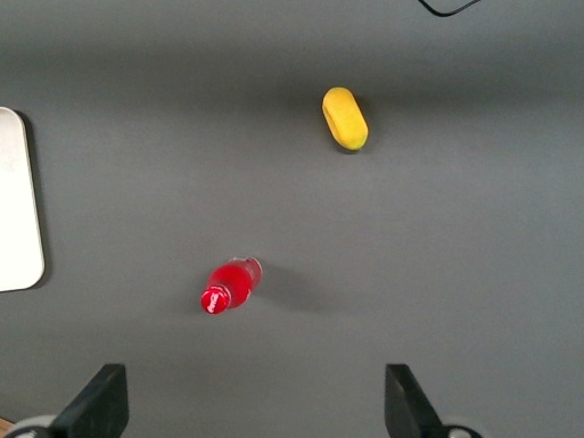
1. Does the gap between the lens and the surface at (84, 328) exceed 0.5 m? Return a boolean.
true
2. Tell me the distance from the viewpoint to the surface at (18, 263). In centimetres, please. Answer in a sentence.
From the viewpoint of this photo, the surface at (18, 263) is 65.6 cm away.
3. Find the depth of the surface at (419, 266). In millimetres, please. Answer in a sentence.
The distance from the camera to the surface at (419, 266) is 628 mm.
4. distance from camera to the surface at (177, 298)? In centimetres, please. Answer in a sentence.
Looking through the camera, the surface at (177, 298) is about 64.9 cm away.
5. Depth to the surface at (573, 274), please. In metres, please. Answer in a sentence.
The distance from the camera to the surface at (573, 274) is 0.621 m.
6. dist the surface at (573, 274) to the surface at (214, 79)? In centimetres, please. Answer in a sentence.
The actual distance between the surface at (573, 274) and the surface at (214, 79) is close to 55.7 cm.
